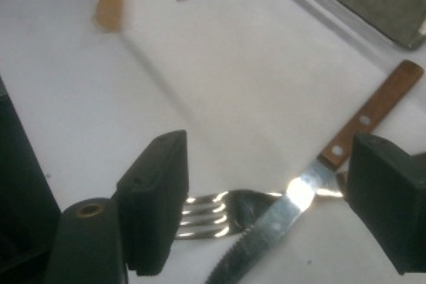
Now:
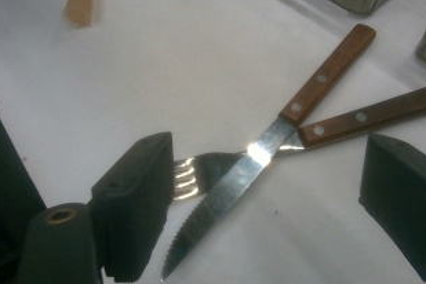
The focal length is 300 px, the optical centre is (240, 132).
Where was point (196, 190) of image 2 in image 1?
[227, 230]
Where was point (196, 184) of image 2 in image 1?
[227, 222]
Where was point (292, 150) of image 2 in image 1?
[330, 197]
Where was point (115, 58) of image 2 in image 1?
[145, 71]
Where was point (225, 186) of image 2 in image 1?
[259, 230]
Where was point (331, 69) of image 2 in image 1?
[375, 110]
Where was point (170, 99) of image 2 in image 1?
[202, 125]
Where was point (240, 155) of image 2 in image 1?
[276, 196]
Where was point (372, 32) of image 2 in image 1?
[420, 71]
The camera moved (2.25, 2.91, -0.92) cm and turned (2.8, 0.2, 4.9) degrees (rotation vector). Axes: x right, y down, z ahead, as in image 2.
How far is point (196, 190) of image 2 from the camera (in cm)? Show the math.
In image 1: (227, 230)
Lens distortion: small
Corrected for the turn = (227, 230) rotated by (-2.8, -0.2, -4.9) degrees = (235, 247)
Parallax in y = 247 - 190 = 57 px
Pixels from centre = 247 - 132 = 115 px
Depth = (focal length * move down - pixels from centre * move ahead) / parallax = (300 * 2.91 - 115 * (-0.92)) / 57 = (873 - (-105.8)) / 57 = 978.8 / 57 = 17.2 cm
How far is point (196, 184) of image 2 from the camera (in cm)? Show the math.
In image 1: (227, 222)
Lens distortion: small
Corrected for the turn = (227, 222) rotated by (-2.8, -0.2, -4.9) degrees = (234, 239)
Parallax in y = 239 - 184 = 55 px
Pixels from centre = 239 - 132 = 107 px
Depth = (focal length * move down - pixels from centre * move ahead) / parallax = (300 * 2.91 - 107 * (-0.92)) / 55 = (873 - (-98.44)) / 55 = 971.44 / 55 = 17.7 cm
